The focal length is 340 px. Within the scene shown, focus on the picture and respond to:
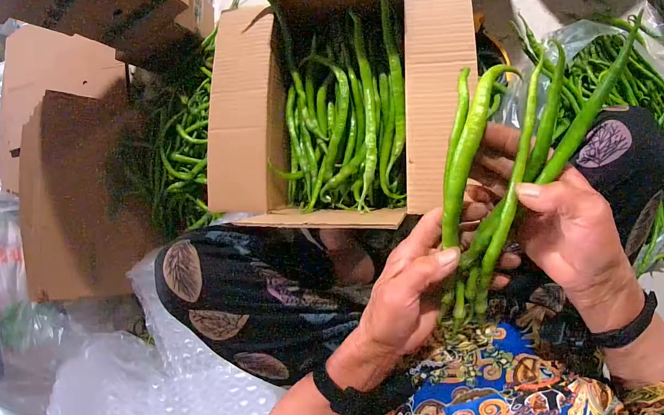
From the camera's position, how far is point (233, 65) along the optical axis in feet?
1.392

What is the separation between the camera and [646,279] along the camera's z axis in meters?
0.526

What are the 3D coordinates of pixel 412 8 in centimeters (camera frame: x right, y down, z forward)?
(9.1, -24.7, 36.2)

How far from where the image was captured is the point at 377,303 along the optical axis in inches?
10.26

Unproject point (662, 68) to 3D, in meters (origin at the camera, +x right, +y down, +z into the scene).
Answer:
(0.744, -0.316, 0.449)

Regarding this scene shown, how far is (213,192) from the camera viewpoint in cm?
43.7

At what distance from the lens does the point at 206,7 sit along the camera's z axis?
0.740 m

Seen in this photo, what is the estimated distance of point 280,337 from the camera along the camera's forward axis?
376 millimetres

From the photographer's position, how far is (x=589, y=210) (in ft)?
0.568

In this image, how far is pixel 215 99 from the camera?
429mm

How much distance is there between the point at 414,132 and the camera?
37.3 cm

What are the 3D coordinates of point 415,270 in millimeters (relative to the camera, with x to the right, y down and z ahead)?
(61, 48, 244)
